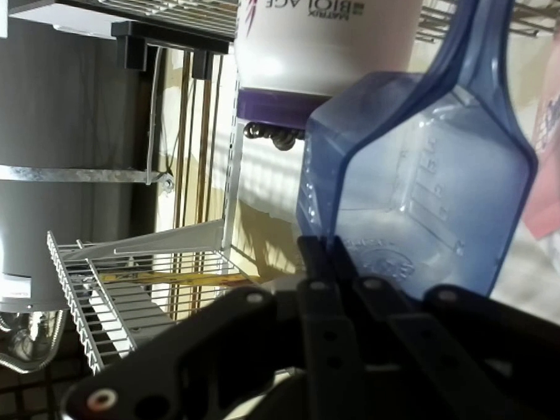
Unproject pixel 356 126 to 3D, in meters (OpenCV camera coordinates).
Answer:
(0.026, -0.029, 0.158)

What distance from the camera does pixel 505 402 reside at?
8.0 centimetres

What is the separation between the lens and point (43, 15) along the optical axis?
20.82 inches

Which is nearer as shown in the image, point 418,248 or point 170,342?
point 170,342

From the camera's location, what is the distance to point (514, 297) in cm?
44.4

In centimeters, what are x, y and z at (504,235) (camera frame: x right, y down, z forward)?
(7.6, 0.9, 16.2)

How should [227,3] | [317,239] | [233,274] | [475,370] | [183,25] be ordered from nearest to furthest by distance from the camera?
[475,370], [317,239], [227,3], [183,25], [233,274]

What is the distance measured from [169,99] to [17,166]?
404mm

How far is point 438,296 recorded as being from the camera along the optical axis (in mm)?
125

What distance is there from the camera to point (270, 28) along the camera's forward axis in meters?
0.235

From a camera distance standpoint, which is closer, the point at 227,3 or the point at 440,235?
the point at 440,235

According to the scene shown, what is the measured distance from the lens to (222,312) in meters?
0.113

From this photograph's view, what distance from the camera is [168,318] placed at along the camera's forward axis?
63.9cm

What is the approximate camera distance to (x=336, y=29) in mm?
226

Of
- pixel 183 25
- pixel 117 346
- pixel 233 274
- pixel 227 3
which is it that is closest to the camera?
pixel 227 3

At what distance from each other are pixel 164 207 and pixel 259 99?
103.6cm

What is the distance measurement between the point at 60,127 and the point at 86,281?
50.1 cm

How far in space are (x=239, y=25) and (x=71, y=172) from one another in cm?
93.9

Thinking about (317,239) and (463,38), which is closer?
(463,38)

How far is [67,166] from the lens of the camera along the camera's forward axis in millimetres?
1081

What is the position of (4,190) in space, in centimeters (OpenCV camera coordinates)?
(-65.3, -4.7, 102.6)

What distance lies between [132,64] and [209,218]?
523mm

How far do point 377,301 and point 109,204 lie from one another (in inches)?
47.06
